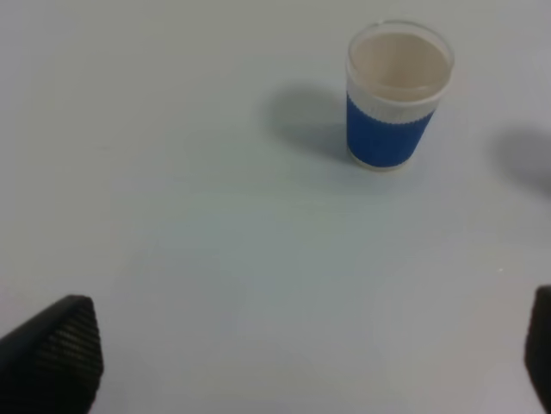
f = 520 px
Going straight from the blue-banded cup at (397,94) to the surface at (106,328) covers 24.2 centimetres.
Depth comparison of the blue-banded cup at (397,94) and the surface at (87,19): the farther is the surface at (87,19).
The image puts the surface at (106,328) at a depth of 34.9 centimetres.
The distance from the camera to the surface at (531,167) is 41.4 centimetres.
The surface at (67,51) lies at roughly 48.9 centimetres from the camera.
Looking at the surface at (76,250) and the surface at (108,134), the camera sits closer to the surface at (76,250).
Along the camera's viewing axis, the surface at (111,369) is 33.5 centimetres out.
